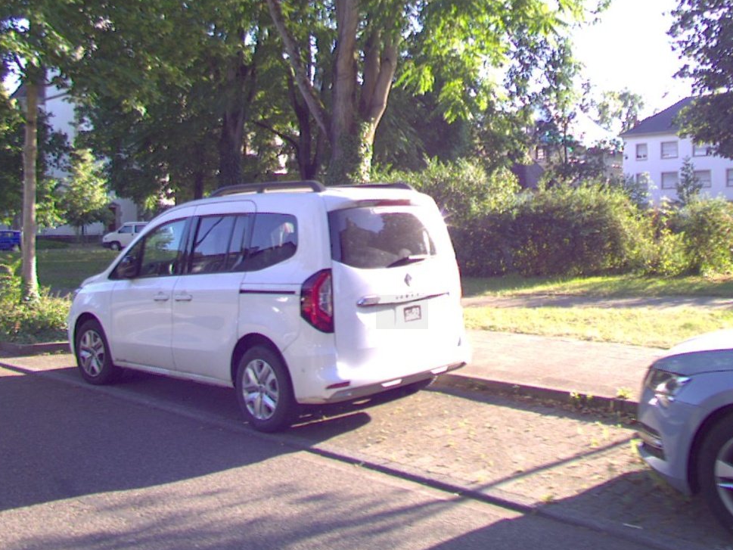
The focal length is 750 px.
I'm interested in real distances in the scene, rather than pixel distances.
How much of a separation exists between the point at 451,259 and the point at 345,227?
1.18 m

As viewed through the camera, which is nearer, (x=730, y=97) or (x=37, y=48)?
(x=37, y=48)

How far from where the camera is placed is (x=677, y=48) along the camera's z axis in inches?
2017

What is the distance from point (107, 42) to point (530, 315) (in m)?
7.75

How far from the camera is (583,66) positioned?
2483cm

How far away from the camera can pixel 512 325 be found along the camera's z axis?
9687 millimetres

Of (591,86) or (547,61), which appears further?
(591,86)

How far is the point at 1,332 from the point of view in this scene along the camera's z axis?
406 inches

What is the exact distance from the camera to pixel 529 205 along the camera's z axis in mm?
16950

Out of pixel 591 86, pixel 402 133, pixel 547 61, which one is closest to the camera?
pixel 402 133

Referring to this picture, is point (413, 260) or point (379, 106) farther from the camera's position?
point (379, 106)

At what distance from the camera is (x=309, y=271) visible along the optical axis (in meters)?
5.46

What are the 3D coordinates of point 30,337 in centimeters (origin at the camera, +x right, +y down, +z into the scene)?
(-421, 74, 1002)

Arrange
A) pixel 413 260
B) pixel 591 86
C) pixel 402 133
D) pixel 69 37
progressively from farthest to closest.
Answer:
1. pixel 591 86
2. pixel 402 133
3. pixel 69 37
4. pixel 413 260

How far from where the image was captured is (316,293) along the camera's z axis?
213 inches

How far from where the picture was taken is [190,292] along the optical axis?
250 inches

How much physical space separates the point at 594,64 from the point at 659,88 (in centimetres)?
3660

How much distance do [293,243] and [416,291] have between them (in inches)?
39.1

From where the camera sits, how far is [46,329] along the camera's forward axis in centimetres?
1023

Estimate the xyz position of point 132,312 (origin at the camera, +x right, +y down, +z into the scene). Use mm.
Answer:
(-2090, 315, 7057)

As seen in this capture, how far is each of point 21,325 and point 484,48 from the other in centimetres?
1041

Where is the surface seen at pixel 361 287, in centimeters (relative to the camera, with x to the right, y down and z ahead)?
(-3, 8, 550)

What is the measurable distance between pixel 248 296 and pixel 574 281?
411 inches
